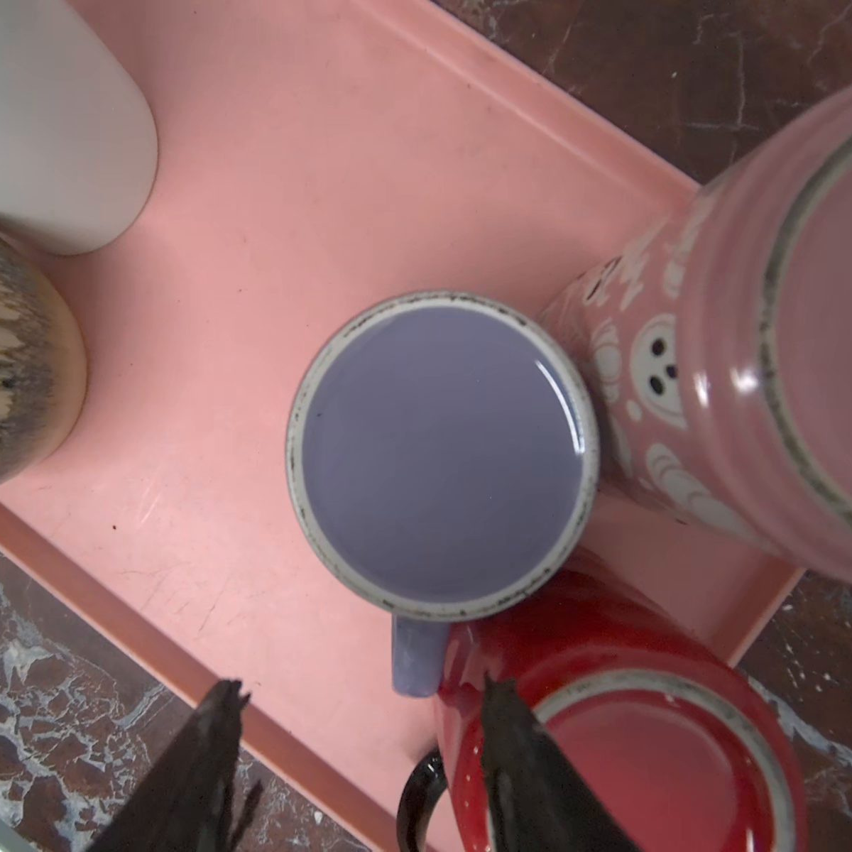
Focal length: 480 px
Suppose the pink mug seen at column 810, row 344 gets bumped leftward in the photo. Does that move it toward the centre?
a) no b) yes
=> b
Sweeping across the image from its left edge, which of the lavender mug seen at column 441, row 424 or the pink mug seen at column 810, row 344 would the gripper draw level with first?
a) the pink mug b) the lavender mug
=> b
